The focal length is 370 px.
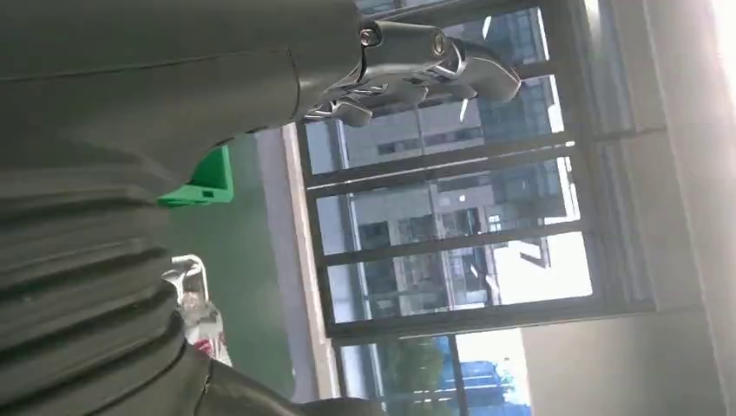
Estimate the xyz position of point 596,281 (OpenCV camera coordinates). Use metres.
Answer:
(1.463, 0.470, 2.429)

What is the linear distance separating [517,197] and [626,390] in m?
1.42

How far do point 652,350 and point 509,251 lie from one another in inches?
41.04

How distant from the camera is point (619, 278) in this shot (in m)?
2.38

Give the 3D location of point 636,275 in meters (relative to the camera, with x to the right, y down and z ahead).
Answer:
(1.676, 0.418, 2.354)

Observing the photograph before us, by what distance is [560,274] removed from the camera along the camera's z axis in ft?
8.21

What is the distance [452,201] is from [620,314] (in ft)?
4.28

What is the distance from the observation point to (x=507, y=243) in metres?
2.61

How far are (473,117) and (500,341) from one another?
5.322ft

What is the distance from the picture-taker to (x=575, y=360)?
245.1cm

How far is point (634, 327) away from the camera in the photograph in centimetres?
235.2

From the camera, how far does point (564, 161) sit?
2.52 meters

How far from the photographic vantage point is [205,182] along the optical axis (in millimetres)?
465

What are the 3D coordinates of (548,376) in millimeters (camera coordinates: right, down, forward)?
(1179, 1129, 2493)

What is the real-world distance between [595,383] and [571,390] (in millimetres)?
158

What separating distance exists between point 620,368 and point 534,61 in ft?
7.01

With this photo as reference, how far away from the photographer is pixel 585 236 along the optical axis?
8.069ft

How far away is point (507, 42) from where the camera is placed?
8.679 feet
